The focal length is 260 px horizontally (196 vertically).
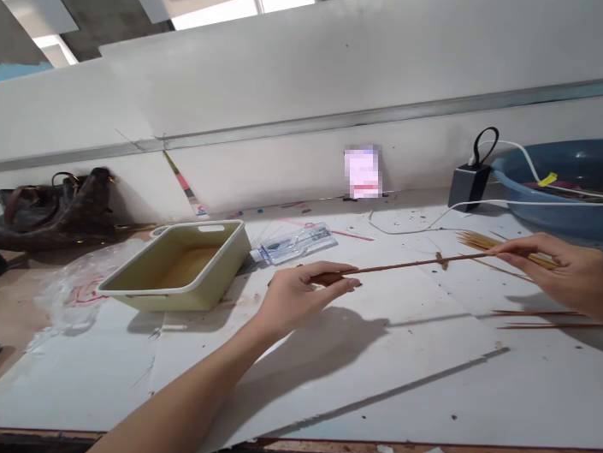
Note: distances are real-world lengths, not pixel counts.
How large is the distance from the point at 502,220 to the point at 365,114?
43.5 centimetres

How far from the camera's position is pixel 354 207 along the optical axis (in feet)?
2.415

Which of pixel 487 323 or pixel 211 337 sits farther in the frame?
pixel 211 337

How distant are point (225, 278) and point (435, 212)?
0.530m

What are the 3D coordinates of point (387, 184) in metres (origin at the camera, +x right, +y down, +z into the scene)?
(0.249, -0.162, 0.765)

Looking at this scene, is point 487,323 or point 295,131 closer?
point 487,323

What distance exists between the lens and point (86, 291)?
590 mm

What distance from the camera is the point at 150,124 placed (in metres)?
0.673

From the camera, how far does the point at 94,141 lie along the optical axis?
0.710 m

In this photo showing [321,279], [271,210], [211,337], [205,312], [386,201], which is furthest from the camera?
[271,210]

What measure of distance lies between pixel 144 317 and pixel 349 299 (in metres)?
0.380

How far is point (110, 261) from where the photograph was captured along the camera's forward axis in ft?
1.863

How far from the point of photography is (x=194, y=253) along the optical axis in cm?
65.3

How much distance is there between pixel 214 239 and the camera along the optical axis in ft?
2.159

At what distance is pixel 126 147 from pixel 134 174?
0.383 ft

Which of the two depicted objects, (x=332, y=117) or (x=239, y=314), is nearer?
(x=239, y=314)

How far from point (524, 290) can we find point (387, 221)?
1.048ft

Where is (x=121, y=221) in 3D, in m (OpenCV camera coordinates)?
(-0.638, -0.021, 0.974)

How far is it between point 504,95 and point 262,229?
65.3 cm

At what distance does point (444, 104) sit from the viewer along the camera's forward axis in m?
0.558

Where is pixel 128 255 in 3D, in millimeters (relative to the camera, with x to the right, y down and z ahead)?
(-378, 84, 592)

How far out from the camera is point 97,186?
31.10 inches

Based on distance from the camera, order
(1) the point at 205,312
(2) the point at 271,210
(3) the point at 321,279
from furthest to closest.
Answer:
(2) the point at 271,210 → (1) the point at 205,312 → (3) the point at 321,279
